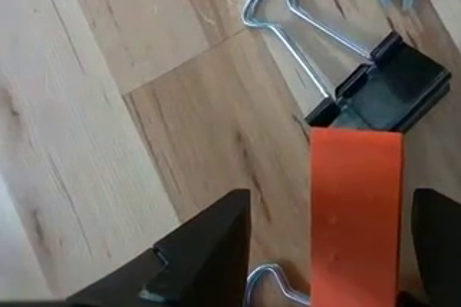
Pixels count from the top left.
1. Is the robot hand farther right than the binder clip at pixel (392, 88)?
No.
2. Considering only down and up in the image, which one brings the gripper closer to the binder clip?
Up.
